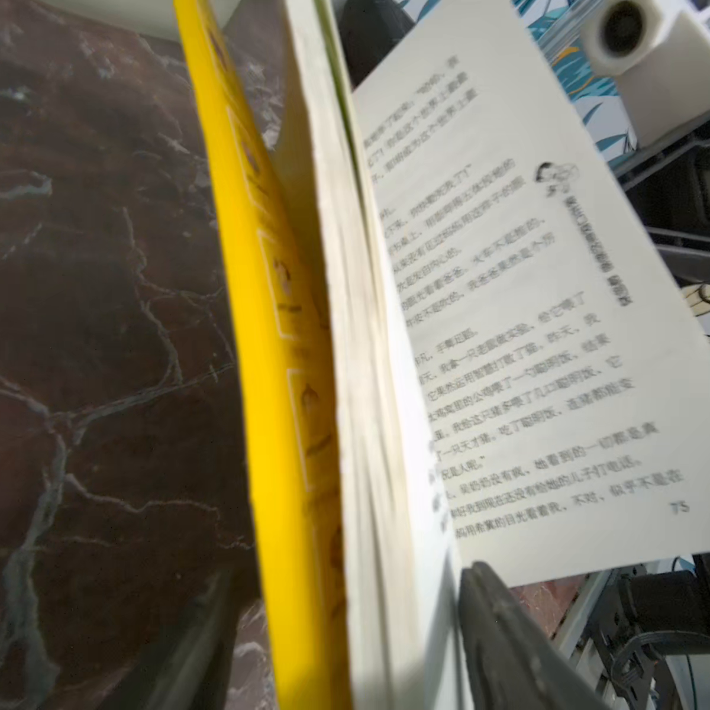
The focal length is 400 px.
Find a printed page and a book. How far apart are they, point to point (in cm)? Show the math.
Printed page: at (606, 460), depth ≈ 14.7 cm
Book: at (492, 403), depth ≈ 16.2 cm
Offset in the image plane ≈ 4.1 cm
Depth offset = 16.2 − 14.7 = 1.5 cm
Straight-line distance = √(offset in the image plane² + depth offset²) = √(4.1² + 1.5²) = 4.4 cm
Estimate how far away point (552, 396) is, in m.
0.154
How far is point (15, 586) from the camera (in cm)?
12.2
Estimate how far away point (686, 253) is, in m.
0.165
